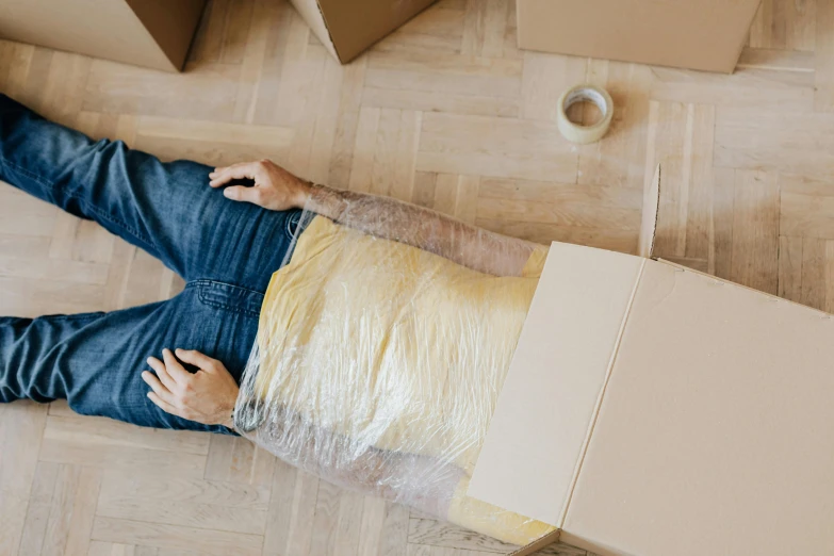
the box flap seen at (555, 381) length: 1 foot
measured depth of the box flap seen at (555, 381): 4 feet
